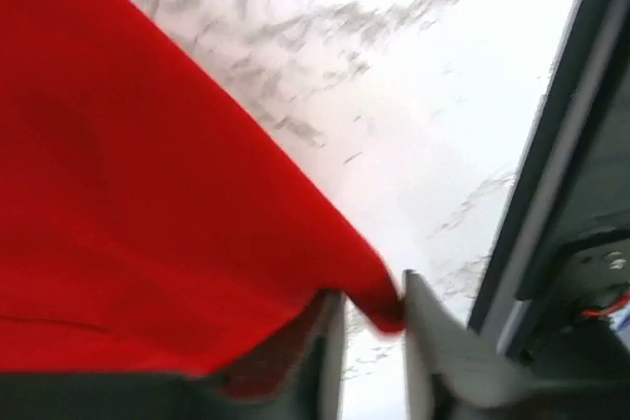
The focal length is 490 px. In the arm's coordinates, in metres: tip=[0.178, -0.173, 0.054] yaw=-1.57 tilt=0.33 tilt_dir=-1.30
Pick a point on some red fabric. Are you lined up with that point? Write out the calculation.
Red fabric: at (149, 235)
Where the gripper would land: (370, 277)
Error right in the picture ≈ -0.063 m
Error up in the picture ≈ 0.004 m
Picture right, in the arm's axes = (cos(yaw), sin(yaw)) = (cos(-1.57), sin(-1.57)) = (0.001, -1.000)
Picture up, in the arm's axes = (-sin(yaw), cos(yaw)) = (1.000, 0.001)
Move = error right × picture right + error up × picture up = -0.063 × (0.001, -1.000) + 0.004 × (1.000, 0.001) = (0.004, 0.063) m
Goal = tip + move = (0.178, -0.173) + (0.004, 0.063) = (0.182, -0.110) m
Distance to move = √(0.004² + 0.063²) = 0.063 m
Lined up (within 0.02 m)? 0.063 ≥ 0.02, so no
